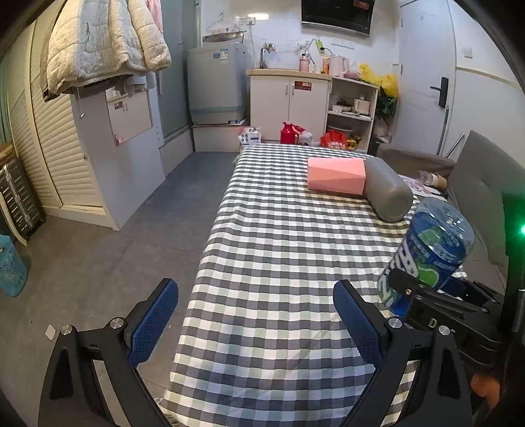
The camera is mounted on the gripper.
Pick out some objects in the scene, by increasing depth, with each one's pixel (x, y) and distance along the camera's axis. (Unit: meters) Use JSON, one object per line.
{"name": "gray cylinder", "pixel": [391, 198], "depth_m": 0.244}
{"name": "pink box", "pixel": [347, 176], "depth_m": 0.292}
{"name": "white cabinet", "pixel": [130, 117], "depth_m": 0.928}
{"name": "yellow plastic bag", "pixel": [388, 82], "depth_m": 1.264}
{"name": "pink electric kettle", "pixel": [339, 65], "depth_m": 1.334}
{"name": "washing machine", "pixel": [217, 77], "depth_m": 1.405}
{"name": "red thermos", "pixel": [288, 135], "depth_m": 1.444}
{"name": "white cabinet", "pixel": [302, 101], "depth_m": 1.535}
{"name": "white cabinet", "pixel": [360, 126], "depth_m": 1.714}

